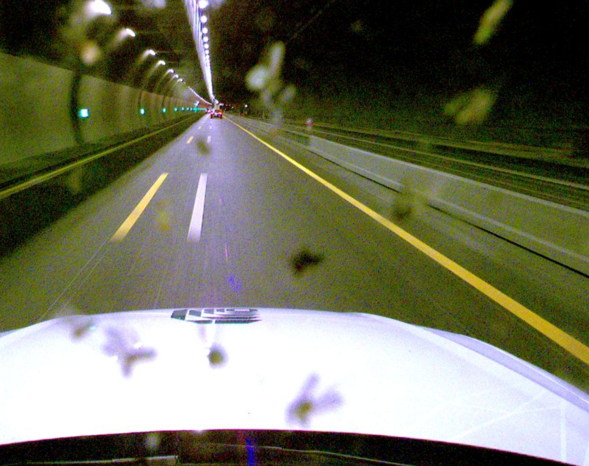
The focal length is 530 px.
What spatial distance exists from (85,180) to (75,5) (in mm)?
8144

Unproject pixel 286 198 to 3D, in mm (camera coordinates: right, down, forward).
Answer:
(-164, -568, 9013)

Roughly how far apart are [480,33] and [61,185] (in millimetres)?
16611

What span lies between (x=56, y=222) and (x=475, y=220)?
17.8 ft

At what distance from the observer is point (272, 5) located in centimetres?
3154

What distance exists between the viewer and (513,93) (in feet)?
66.5

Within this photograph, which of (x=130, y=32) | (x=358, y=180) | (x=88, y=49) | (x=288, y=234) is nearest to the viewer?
(x=288, y=234)

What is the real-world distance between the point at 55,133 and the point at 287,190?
39.2ft

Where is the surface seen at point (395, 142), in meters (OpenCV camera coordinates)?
(4.08, -3.71, 22.79)

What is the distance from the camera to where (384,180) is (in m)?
10.7

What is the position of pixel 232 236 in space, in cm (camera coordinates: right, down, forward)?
(-75, 3, 646)

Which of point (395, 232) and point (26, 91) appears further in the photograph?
point (26, 91)

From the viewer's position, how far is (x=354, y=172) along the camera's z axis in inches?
504

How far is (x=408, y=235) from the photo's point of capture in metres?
6.70

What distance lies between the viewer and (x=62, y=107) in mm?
19128

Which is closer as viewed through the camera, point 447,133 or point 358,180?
point 358,180

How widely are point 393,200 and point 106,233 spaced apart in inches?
186

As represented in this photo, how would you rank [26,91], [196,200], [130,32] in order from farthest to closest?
[130,32], [26,91], [196,200]

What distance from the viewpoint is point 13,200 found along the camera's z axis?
8.49m

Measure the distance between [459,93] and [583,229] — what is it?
20378 millimetres

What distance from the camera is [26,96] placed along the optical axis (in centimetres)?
1514

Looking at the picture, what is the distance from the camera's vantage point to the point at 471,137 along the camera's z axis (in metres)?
23.4

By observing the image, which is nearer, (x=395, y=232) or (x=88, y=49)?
(x=395, y=232)
